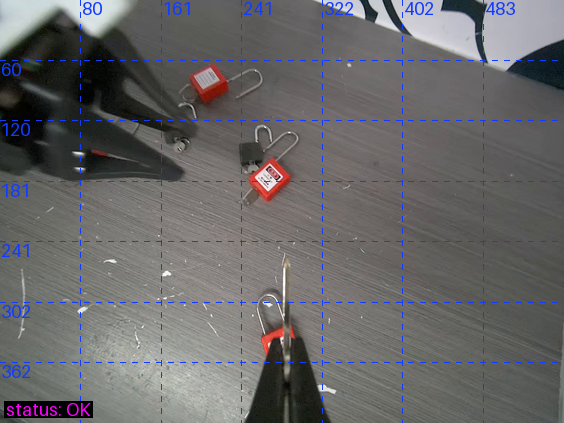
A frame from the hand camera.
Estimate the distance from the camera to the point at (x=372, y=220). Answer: 13.4 inches
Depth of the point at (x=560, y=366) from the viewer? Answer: 11.7 inches
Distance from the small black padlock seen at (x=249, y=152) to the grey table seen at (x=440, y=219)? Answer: 11.6 inches
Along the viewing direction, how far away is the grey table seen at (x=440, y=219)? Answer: 13.6 inches
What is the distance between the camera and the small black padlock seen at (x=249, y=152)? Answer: 13.8 inches
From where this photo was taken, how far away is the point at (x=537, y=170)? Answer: 14.7 inches
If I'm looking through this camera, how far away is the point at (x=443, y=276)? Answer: 12.7 inches
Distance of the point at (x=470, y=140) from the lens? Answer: 15.1 inches
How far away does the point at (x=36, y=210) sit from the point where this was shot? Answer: 13.0 inches
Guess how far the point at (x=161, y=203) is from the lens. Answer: 13.3 inches
